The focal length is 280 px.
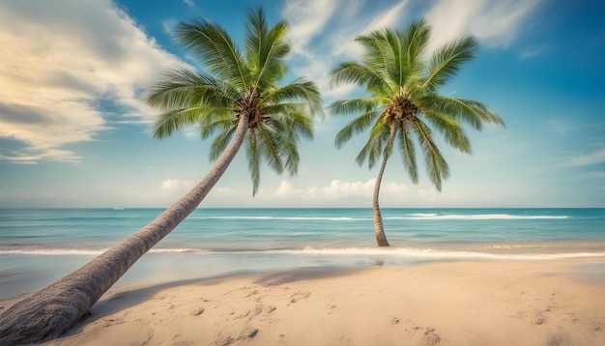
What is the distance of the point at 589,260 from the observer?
8.17m

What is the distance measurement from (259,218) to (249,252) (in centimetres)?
3925

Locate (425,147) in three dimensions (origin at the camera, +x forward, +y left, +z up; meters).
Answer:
(12.82, -5.60, 1.16)

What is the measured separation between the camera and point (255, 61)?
9.31 m

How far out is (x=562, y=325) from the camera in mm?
3293

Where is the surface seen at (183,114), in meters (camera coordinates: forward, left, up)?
(9.67, 4.09, 2.00)

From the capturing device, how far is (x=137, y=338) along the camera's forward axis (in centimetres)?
319

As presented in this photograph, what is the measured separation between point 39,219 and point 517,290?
50.0 m

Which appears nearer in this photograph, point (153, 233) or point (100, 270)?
point (100, 270)

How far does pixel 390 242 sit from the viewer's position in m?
16.3

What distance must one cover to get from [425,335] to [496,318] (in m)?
1.11

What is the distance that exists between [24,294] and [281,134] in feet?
28.0

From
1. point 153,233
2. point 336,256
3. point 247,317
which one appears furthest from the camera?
point 336,256

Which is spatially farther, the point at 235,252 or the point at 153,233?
the point at 235,252

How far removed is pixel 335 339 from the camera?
315 cm

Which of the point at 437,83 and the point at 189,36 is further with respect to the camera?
the point at 437,83

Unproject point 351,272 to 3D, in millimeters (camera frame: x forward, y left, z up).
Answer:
(6629, -1146, -2326)

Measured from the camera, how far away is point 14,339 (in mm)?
2934

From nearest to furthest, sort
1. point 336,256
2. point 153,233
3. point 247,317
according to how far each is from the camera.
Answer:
point 247,317 → point 153,233 → point 336,256

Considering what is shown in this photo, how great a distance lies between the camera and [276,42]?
358 inches

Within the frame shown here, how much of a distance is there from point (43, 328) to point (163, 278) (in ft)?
12.1

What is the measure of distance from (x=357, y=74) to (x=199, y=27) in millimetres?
6412

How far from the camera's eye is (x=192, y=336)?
3.22 meters
